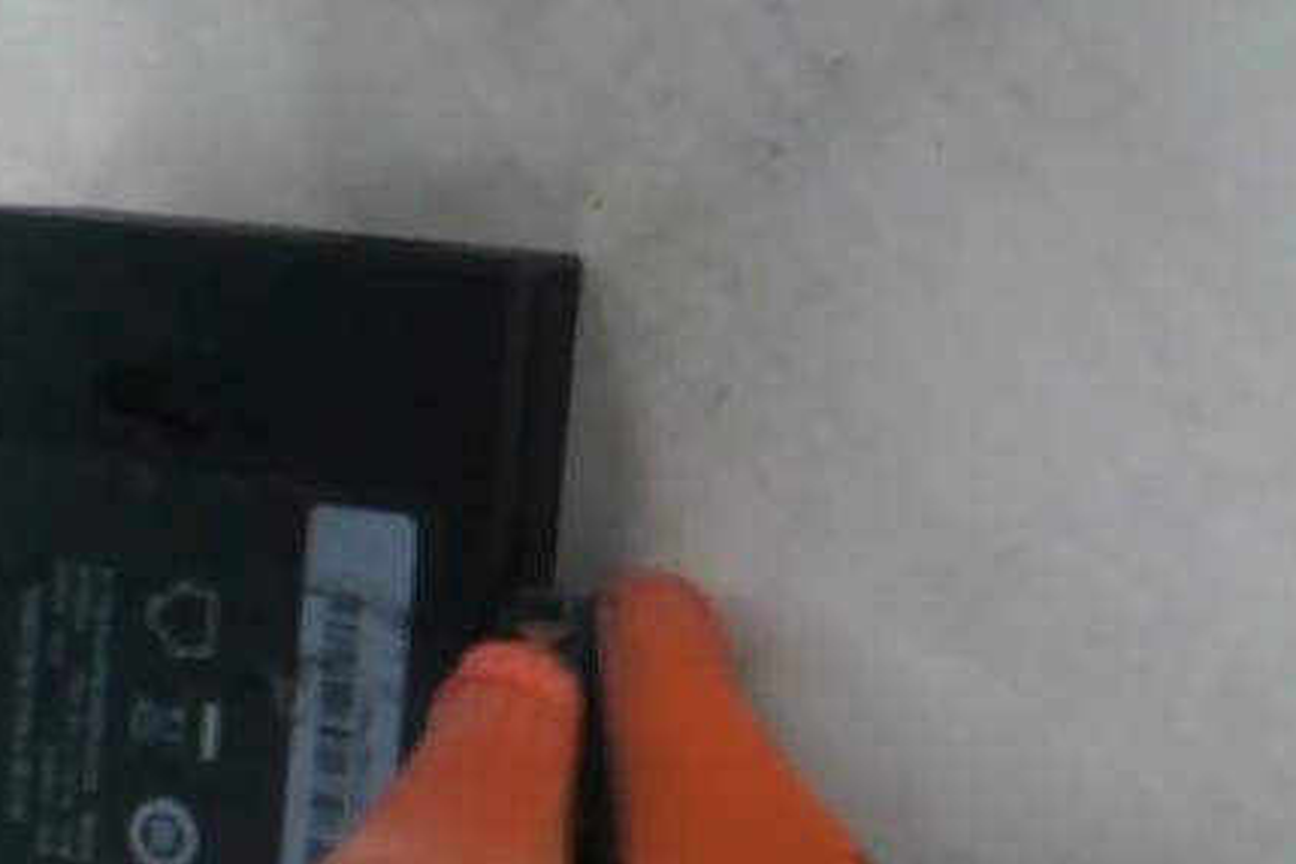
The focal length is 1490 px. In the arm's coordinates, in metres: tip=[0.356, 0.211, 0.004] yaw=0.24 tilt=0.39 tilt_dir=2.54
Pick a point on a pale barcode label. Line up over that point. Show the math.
Pale barcode label: pixel (361, 666)
Where the gripper would land: (646, 628)
Offset right in the picture ≈ -0.014 m
Offset up in the picture ≈ 0.006 m (as if seen from straight overhead; perspective puts the point's pixel below the landing spot)
Picture right, in the arm's axes = (cos(yaw), sin(yaw)) = (cos(0.24), sin(0.24)) = (0.971, 0.238)
Picture up, in the arm's axes = (-sin(yaw), cos(yaw)) = (-0.238, 0.971)
Move = offset right × picture right + offset up × picture up = -0.014 × (0.971, 0.238) + 0.006 × (-0.238, 0.971) = (-0.015, 0.002) m
Goal = tip + move = (0.356, 0.211) + (-0.015, 0.002) = (0.341, 0.213) m
Distance to move = √((-0.015)² + 0.002²) = 0.015 m
Lined up already (within 0.02 m)? 0.015 < 0.02, so yes
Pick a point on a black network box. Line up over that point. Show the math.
Black network box: pixel (98, 454)
Where the gripper would land: (646, 628)
Offset right in the picture ≈ -0.035 m
Offset up in the picture ≈ 0.020 m
Picture right, in the arm's axes = (cos(yaw), sin(yaw)) = (cos(0.24), sin(0.24)) = (0.971, 0.238)
Picture up, in the arm's axes = (-sin(yaw), cos(yaw)) = (-0.238, 0.971)
Move = offset right × picture right + offset up × picture up = -0.035 × (0.971, 0.238) + 0.020 × (-0.238, 0.971) = (-0.039, 0.011) m
Goal = tip + move = (0.356, 0.211) + (-0.039, 0.011) = (0.317, 0.222) m
Distance to move = √((-0.039)² + 0.011²) = 0.041 m
Lined up already (within 0.02 m)? 0.041 ≥ 0.02, so no
